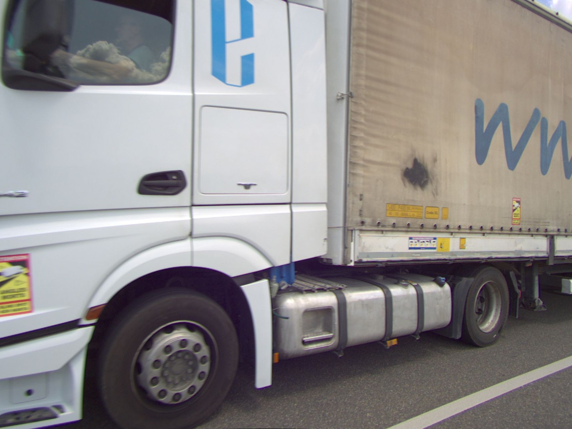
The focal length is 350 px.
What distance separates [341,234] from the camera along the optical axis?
119 inches

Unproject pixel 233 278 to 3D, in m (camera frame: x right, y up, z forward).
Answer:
(-0.38, -0.44, 2.48)

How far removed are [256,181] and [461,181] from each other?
251cm

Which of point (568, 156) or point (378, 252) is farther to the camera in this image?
point (568, 156)

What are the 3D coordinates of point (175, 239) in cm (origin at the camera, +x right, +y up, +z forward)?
(-74, -16, 231)

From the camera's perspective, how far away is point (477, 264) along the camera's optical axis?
4.08 meters

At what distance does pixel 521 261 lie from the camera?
4506mm

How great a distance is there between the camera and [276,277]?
8.74 feet

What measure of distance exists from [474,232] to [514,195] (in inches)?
35.4

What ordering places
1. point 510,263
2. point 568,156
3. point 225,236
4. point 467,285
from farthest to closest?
point 568,156 → point 510,263 → point 467,285 → point 225,236

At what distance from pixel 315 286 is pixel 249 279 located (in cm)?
86

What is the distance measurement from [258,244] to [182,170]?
0.75 metres

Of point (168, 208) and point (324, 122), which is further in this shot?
point (324, 122)

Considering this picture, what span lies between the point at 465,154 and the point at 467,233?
84cm

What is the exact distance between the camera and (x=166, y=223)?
7.44 feet

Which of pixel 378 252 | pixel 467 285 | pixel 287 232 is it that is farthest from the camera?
pixel 467 285

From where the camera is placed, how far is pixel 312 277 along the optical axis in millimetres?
2856

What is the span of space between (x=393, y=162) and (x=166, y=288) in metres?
2.45

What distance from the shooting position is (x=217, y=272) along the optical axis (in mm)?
2408

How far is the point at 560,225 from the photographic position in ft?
16.3

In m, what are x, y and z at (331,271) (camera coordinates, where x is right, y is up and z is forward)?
(0.38, -0.46, 2.96)

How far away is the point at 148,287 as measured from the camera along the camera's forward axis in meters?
2.21

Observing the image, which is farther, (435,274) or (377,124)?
(435,274)
